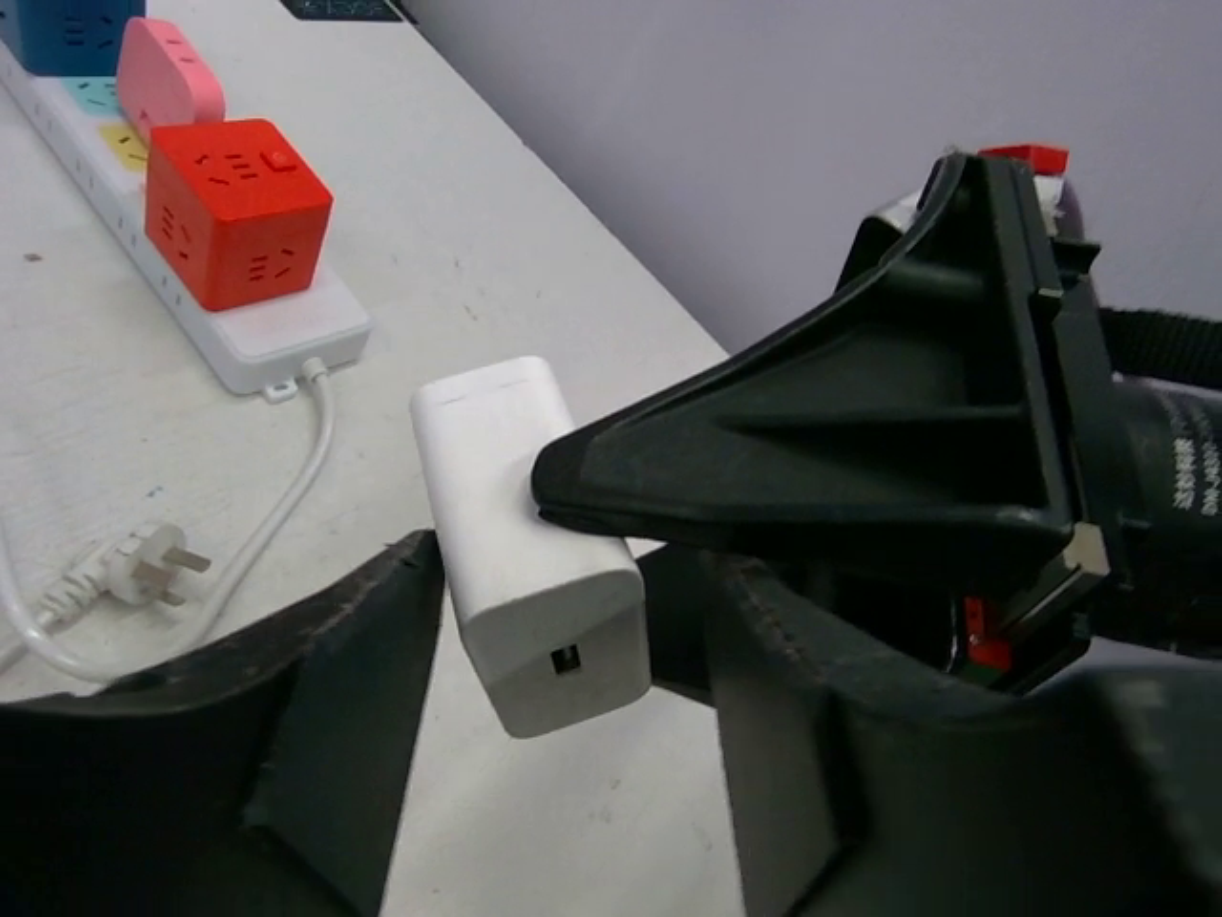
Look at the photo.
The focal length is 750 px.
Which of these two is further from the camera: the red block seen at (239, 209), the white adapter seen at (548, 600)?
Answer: the red block
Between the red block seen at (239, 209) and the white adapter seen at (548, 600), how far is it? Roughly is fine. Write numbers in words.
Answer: twenty-eight centimetres
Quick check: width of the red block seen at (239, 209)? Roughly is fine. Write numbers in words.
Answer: nine centimetres
